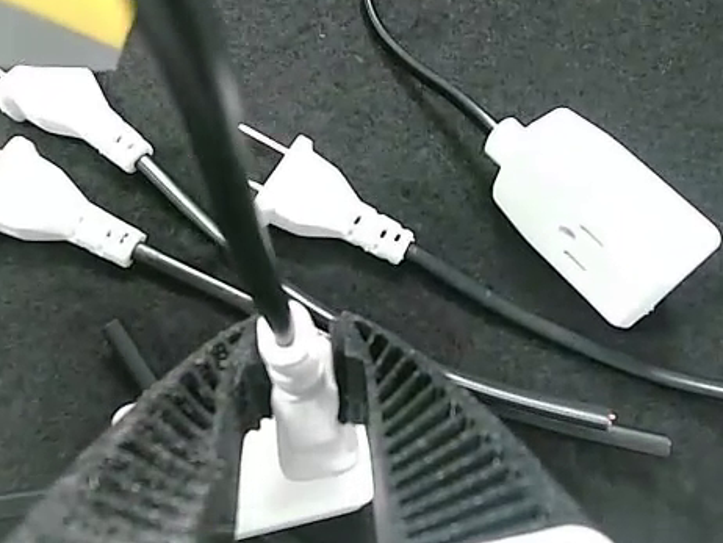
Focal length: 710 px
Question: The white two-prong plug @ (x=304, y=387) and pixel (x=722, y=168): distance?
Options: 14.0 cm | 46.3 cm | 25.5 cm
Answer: 14.0 cm

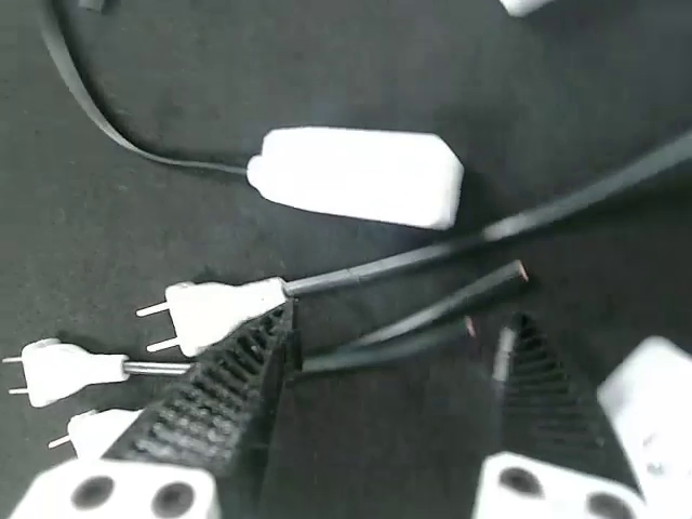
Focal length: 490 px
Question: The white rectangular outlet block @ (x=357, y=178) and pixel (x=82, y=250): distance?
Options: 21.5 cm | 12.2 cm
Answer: 12.2 cm

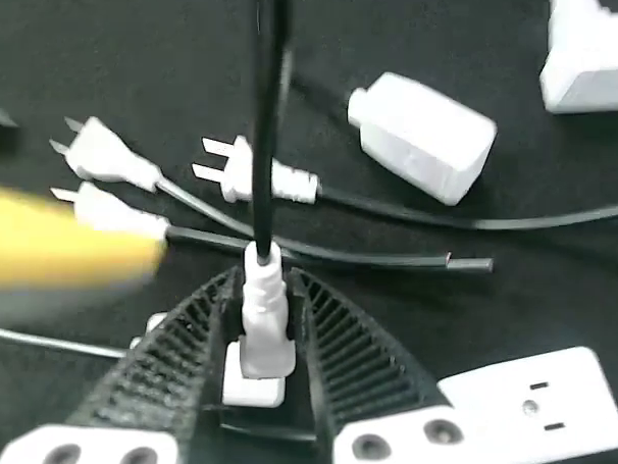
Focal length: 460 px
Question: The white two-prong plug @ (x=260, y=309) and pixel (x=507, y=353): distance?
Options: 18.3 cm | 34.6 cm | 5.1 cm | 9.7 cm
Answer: 9.7 cm

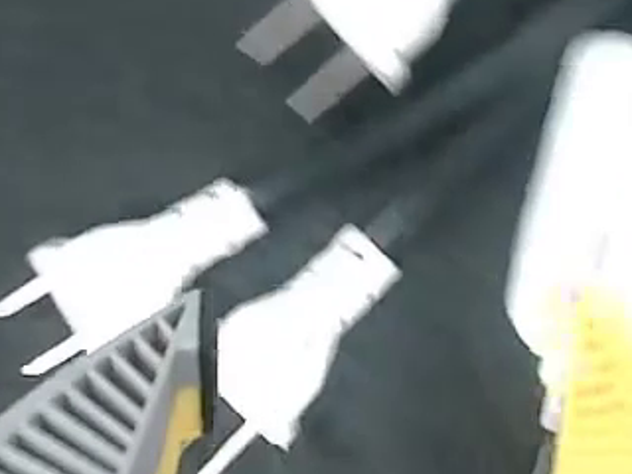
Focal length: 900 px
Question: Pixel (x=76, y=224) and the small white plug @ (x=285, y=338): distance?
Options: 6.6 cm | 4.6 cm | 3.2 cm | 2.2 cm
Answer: 4.6 cm

